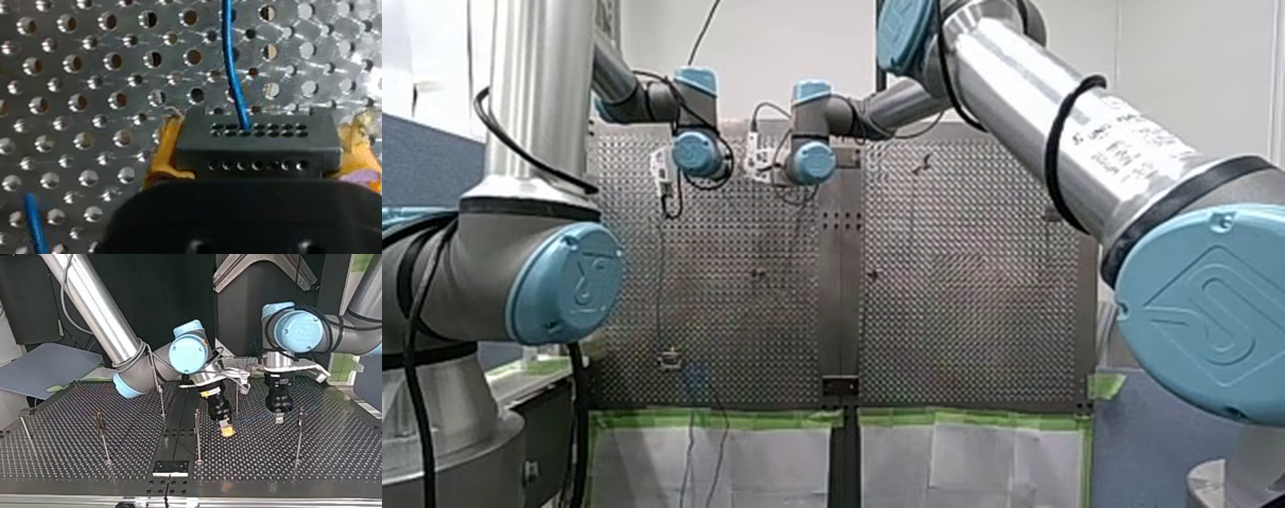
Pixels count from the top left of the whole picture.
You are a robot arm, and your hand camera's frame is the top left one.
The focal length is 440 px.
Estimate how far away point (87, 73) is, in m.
0.226
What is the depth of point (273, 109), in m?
0.234
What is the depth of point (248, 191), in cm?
8.4
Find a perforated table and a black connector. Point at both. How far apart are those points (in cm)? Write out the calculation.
Perforated table: at (56, 37), depth ≈ 22.2 cm
Black connector: at (240, 157), depth ≈ 11.0 cm
Offset in the image plane ≈ 10.7 cm
Depth offset = 22.2 − 11.0 = 11.2 cm
Total distance = √(offset in the image plane² + depth offset²) = √(10.7² + 11.2²) = 15.5 cm
